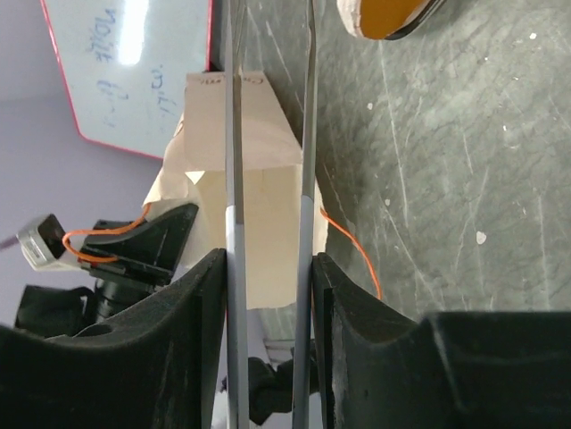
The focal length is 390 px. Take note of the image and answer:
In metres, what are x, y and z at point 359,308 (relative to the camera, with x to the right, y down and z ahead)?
(0.017, 0.021, 0.087)

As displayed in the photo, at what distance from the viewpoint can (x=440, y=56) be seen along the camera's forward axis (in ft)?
0.94

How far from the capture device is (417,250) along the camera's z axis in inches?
14.34

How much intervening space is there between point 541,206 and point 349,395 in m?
0.24

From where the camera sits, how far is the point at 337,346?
0.255 ft

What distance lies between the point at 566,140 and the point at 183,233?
345mm

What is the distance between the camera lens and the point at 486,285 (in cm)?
30.1

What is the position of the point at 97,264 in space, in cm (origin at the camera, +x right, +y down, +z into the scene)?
(-19.9, 5.3, 40.8)

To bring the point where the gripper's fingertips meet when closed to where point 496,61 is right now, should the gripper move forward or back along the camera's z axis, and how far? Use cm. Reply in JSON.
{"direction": "forward", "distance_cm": 10.1}

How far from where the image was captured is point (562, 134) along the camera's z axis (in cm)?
22.5

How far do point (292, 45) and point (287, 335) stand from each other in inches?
20.66

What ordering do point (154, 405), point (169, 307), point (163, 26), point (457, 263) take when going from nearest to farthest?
point (154, 405)
point (169, 307)
point (457, 263)
point (163, 26)

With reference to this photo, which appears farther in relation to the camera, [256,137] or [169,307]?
[256,137]

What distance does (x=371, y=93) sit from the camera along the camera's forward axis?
367mm

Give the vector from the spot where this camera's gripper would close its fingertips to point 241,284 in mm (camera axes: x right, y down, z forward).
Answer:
(-10, 6, -18)

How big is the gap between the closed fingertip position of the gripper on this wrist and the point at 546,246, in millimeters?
203

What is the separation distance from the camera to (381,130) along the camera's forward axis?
0.37 meters

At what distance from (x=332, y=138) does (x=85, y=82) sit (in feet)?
1.92

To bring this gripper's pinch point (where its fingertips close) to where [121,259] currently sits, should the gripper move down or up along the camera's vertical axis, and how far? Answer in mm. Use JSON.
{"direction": "down", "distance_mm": 31}

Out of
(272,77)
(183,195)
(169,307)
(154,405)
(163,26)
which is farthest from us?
(163,26)

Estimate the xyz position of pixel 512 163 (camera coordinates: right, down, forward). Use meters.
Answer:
(0.152, -0.034, 0.258)

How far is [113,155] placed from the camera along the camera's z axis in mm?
935

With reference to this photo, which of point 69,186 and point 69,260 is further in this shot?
point 69,186

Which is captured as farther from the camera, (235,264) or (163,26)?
(163,26)

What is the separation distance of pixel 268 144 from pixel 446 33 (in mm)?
195

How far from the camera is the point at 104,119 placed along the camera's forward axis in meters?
0.84

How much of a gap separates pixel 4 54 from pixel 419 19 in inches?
33.27
